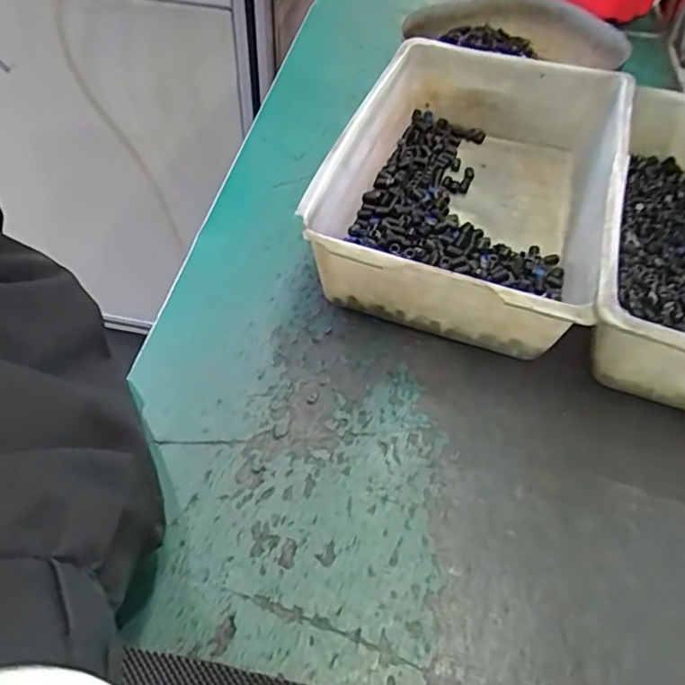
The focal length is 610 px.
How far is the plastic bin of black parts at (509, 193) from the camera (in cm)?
32.6
